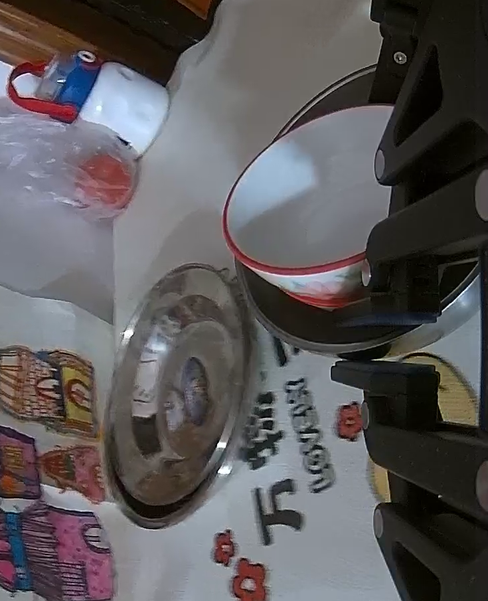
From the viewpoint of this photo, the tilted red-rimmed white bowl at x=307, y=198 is 196 mm away.
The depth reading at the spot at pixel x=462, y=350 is 196 mm.
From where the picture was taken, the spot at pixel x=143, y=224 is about 508 mm away.
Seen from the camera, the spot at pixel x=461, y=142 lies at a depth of 72 mm.
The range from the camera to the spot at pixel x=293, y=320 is 165 mm.
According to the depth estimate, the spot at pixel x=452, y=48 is 65 mm from the camera.
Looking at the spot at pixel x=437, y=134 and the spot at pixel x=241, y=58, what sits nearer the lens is the spot at pixel x=437, y=134.
